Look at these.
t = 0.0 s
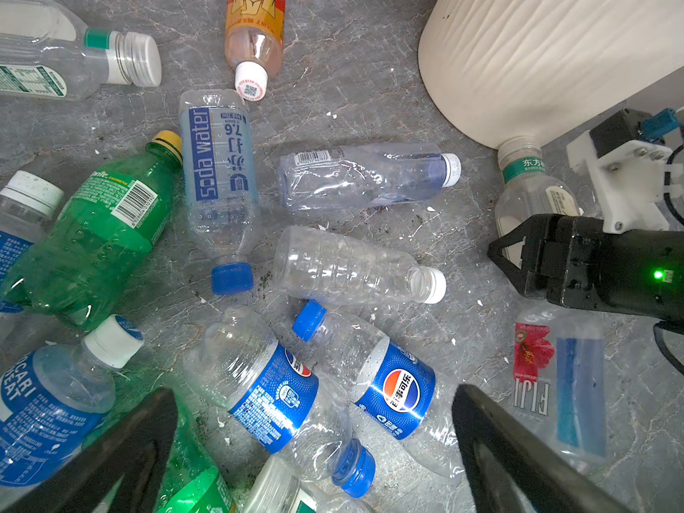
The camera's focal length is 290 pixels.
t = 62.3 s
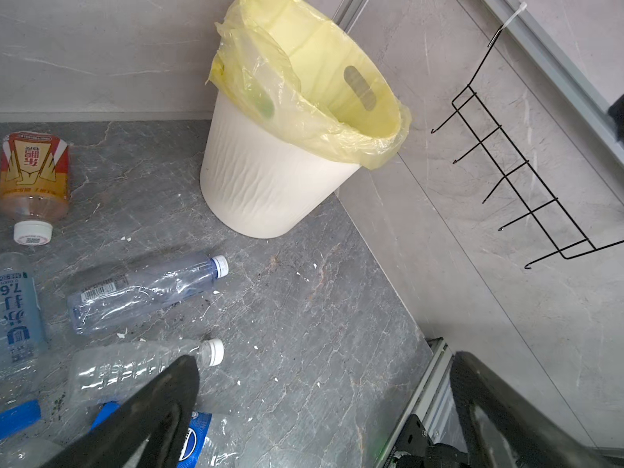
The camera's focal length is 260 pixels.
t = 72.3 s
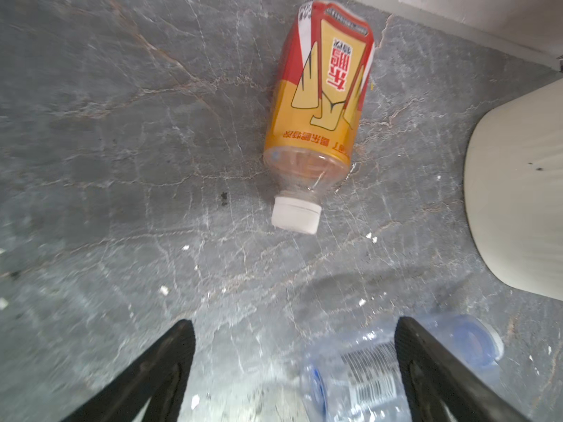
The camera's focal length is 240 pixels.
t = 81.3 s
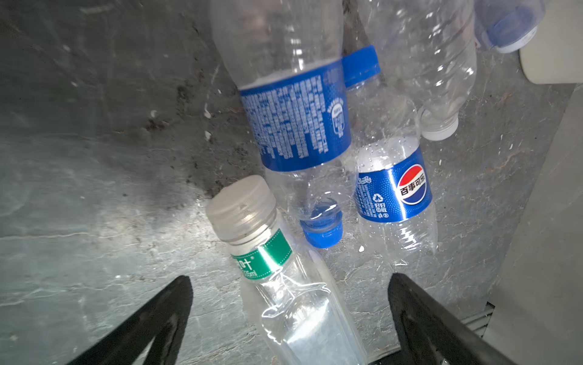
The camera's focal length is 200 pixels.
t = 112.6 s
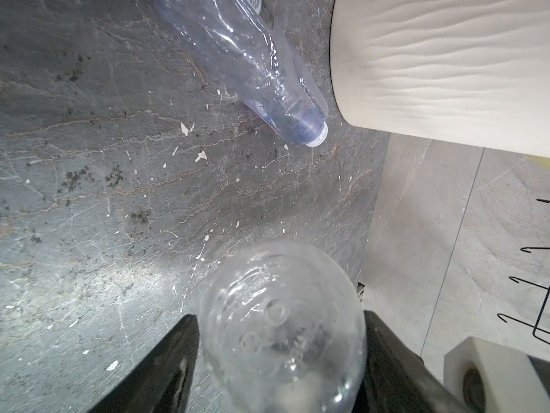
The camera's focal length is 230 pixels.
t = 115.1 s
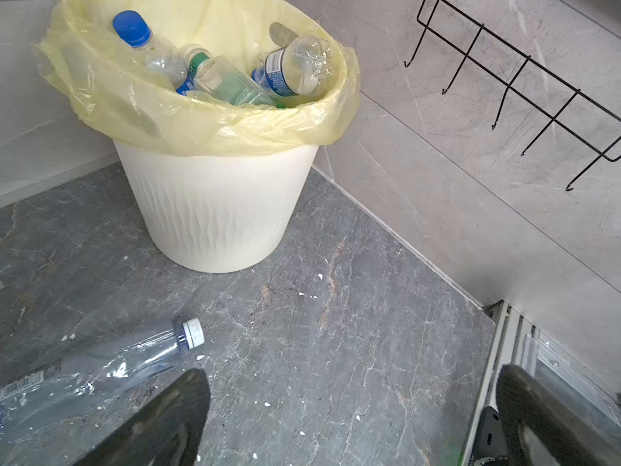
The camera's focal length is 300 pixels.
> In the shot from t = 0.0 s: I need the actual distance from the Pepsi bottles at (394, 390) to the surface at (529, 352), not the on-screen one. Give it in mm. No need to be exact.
158 millimeters
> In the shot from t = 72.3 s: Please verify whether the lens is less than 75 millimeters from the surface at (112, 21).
nope
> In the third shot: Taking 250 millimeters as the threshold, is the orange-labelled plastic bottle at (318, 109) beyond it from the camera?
nope
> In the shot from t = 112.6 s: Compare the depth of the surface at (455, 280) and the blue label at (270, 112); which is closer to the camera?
the blue label at (270, 112)
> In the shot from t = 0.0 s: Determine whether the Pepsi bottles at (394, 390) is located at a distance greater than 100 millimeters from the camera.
yep
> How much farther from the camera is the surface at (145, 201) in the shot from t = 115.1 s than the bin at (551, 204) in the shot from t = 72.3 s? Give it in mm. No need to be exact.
203 millimeters
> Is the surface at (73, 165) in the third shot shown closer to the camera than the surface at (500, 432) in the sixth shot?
yep
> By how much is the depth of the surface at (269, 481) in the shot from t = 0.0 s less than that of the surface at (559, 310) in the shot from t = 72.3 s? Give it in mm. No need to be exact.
114 millimeters
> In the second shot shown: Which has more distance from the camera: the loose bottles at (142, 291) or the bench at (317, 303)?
the bench
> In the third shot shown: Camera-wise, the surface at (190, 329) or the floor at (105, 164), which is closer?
the surface at (190, 329)
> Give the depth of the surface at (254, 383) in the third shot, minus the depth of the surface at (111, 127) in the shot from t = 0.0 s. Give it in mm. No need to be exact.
-81 millimeters
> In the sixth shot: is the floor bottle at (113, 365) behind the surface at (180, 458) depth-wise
yep
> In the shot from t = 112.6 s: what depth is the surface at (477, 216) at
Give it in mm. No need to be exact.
504 millimeters
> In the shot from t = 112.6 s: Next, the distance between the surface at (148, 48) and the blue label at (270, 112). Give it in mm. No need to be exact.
91 millimeters
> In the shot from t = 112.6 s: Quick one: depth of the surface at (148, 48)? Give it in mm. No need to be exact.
146 millimeters
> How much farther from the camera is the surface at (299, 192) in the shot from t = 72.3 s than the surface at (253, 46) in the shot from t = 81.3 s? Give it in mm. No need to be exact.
60 millimeters
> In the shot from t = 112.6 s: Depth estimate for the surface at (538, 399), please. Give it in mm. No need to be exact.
83 millimeters
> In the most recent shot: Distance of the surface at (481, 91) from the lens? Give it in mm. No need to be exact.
421 millimeters
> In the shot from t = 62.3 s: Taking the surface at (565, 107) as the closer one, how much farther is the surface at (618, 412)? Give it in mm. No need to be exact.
77 millimeters
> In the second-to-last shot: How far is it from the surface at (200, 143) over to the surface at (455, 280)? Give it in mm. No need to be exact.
640 millimeters
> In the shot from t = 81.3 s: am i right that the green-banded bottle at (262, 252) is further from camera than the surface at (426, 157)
nope
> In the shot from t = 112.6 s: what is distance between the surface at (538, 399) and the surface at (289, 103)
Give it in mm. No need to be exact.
190 millimeters
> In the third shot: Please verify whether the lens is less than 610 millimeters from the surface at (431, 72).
yep
